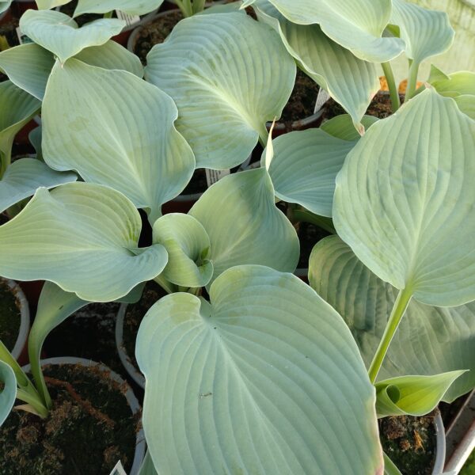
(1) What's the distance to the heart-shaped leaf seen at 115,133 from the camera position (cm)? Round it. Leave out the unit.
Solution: 88
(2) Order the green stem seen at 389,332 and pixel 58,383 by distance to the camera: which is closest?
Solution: green stem seen at 389,332
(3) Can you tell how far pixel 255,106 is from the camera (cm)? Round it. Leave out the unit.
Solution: 93
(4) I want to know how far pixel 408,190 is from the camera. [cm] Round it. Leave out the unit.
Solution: 78
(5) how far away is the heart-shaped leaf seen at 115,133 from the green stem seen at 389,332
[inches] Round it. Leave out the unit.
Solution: 14
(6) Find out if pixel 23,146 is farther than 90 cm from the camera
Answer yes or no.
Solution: yes
